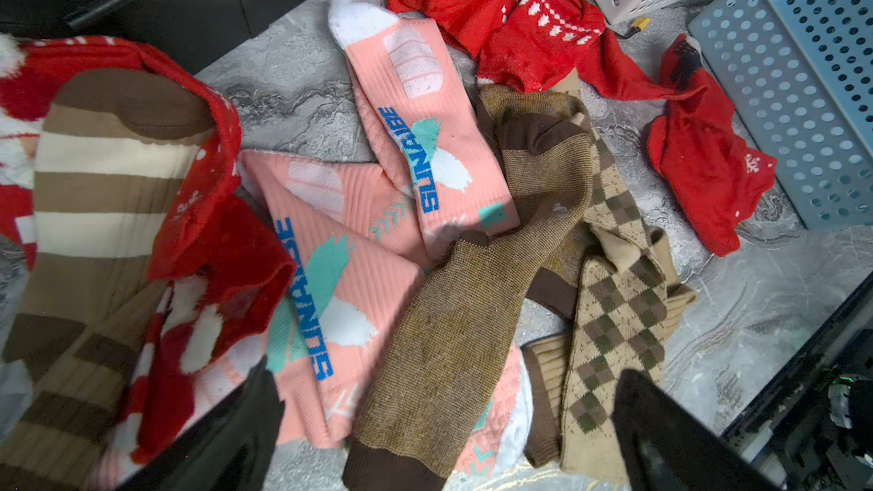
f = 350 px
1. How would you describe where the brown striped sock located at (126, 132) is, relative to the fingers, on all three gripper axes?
left 182mm, up 27mm, forward 129mm
